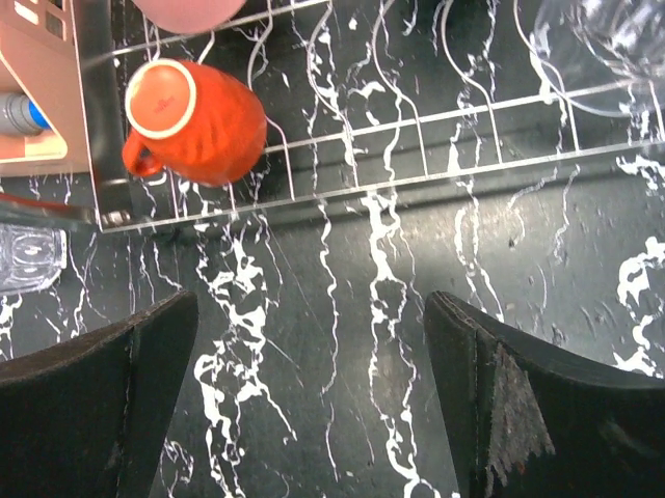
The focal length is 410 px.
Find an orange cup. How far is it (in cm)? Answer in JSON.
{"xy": [197, 119], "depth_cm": 19.3}
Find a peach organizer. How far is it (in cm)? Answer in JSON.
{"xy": [37, 47], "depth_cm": 25.7}
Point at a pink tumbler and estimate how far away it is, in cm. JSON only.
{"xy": [209, 18], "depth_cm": 24.1}
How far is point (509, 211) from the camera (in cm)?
25.8
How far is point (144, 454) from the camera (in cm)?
10.5
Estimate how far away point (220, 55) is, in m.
0.30
